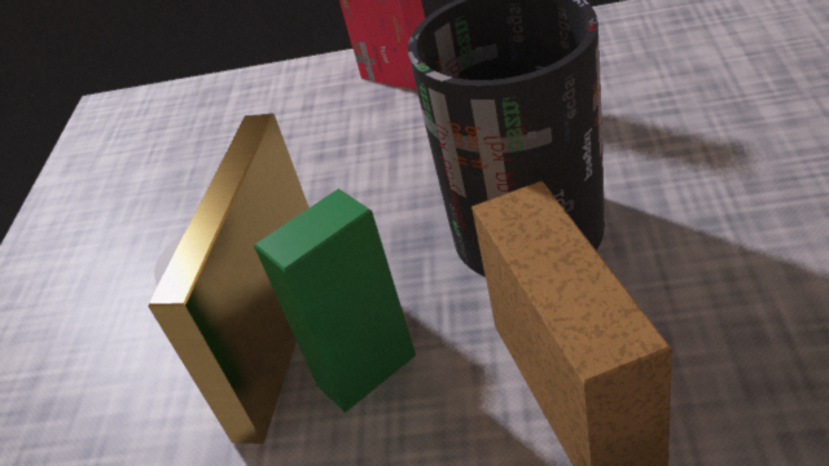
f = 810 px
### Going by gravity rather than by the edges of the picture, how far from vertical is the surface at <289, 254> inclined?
89°

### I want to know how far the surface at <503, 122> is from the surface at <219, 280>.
0.123 m

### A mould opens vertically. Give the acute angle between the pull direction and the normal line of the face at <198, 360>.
90°

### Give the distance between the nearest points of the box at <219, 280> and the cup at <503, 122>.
0.065 m

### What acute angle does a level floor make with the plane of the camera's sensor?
49°

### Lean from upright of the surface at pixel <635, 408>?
0°

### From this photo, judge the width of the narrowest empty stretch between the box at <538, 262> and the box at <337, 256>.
0.037 m

